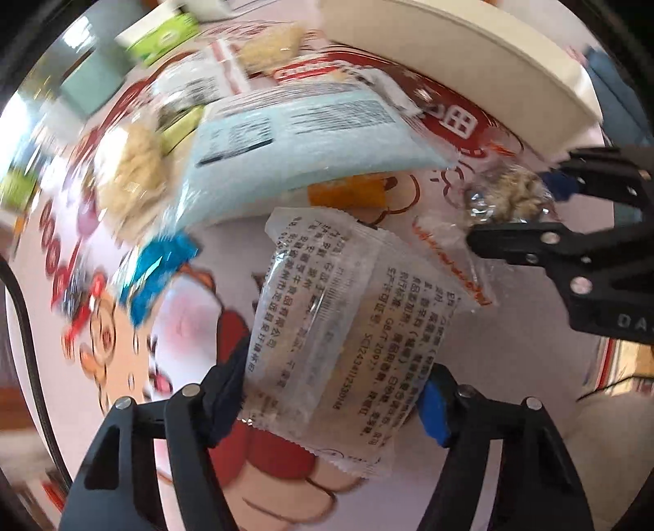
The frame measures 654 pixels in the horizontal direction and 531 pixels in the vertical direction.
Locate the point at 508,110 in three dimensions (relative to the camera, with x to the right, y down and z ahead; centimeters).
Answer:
(16.8, -15.3, 14.4)

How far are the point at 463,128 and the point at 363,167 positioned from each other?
131 mm

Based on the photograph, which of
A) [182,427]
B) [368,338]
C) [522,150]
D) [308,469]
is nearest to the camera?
[182,427]

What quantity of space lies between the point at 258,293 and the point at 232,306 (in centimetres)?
1.8

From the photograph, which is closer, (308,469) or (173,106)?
(308,469)

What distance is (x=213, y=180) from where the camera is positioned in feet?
0.34

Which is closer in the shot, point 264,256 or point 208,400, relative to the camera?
point 208,400

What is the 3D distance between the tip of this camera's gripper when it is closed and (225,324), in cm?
5.9

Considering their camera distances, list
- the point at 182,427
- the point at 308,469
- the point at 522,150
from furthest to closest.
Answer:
the point at 522,150 → the point at 308,469 → the point at 182,427

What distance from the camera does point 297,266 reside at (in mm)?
81

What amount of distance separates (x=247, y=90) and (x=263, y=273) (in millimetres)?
186

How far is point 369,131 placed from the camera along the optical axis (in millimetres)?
107

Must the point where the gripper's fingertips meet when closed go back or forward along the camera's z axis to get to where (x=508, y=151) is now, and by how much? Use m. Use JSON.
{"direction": "forward", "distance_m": 0.021}

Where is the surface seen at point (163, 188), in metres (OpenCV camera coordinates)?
(-0.124, -0.068, 0.155)

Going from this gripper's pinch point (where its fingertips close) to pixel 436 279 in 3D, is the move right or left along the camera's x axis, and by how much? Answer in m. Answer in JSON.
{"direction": "right", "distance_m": 0.040}

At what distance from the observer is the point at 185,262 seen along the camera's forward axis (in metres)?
0.15

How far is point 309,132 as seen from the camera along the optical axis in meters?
0.11

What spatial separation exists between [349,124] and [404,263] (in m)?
0.08

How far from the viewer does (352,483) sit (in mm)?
112

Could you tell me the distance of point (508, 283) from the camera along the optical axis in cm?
13.1

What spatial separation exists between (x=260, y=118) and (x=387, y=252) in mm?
104

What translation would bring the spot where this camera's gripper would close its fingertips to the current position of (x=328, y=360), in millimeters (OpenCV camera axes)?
(1, -7, -51)

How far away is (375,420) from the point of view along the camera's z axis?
78 mm

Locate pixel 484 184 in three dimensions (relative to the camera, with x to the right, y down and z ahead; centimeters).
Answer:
(7.6, -4.4, 9.7)

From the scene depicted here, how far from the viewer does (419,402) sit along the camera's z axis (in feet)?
0.27

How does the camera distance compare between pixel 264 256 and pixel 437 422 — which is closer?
pixel 437 422

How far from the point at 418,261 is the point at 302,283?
4.1 centimetres
